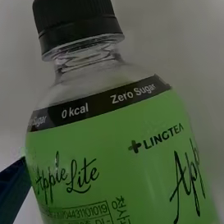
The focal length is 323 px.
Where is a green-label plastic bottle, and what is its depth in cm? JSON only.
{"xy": [130, 191], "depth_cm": 9.7}
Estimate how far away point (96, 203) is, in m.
0.10
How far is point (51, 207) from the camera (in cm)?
10.3
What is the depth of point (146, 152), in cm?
10.0
